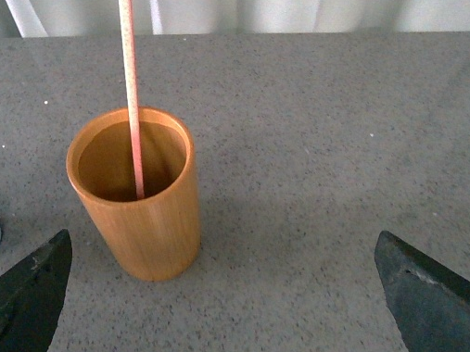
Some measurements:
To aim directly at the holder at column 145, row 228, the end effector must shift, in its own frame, down.
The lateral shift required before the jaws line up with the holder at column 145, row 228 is 0.034 m left.
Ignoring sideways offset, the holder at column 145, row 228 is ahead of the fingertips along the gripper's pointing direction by 0.101 m.
